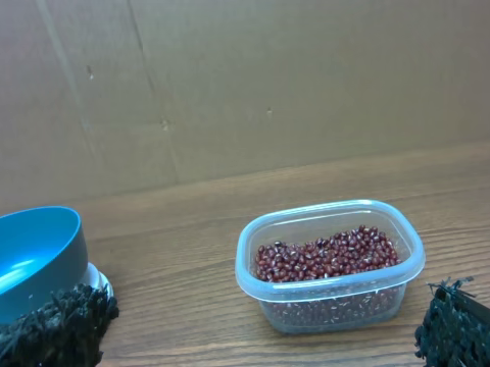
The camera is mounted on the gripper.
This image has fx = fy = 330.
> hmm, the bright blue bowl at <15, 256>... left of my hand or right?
Going by the photo, left.
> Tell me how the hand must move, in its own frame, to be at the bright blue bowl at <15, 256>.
Shift 29.3 centimeters to the left, 16.2 centimeters down and 23.2 centimeters forward.
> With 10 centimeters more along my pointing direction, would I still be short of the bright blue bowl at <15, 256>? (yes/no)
Yes.
